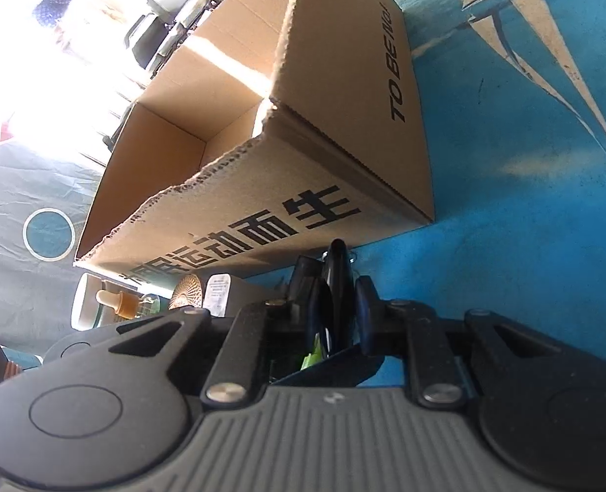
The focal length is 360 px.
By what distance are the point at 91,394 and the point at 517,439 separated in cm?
7.0

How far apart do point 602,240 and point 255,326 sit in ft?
0.48

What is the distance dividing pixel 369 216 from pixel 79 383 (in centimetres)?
15.1

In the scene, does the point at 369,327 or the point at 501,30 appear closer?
the point at 369,327

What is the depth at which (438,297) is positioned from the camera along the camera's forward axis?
17.7cm

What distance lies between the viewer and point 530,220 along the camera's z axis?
0.15 metres

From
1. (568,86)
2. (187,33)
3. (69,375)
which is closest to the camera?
(69,375)

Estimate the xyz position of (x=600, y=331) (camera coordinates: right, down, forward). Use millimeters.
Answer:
(119, 40, 112)

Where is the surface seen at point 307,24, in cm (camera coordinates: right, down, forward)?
(0.1, -10.0, 14.6)

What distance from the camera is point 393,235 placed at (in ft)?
0.67

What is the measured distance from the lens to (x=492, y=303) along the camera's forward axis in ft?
0.51

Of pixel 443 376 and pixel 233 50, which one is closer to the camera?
pixel 443 376

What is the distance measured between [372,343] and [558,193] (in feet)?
0.41

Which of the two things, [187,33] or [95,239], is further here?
[187,33]

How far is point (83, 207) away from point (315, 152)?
1.57m

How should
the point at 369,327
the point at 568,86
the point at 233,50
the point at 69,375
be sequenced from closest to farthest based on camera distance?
the point at 69,375 → the point at 369,327 → the point at 568,86 → the point at 233,50

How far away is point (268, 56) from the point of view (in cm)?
34.2

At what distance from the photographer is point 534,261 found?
0.14 metres

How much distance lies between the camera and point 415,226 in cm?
19.3

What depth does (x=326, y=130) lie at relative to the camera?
0.13 metres

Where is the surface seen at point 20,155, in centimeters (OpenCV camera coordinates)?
(-121.7, -33.0, 119.5)

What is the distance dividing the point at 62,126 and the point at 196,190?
1.77 m

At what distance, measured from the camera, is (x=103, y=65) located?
166.5cm
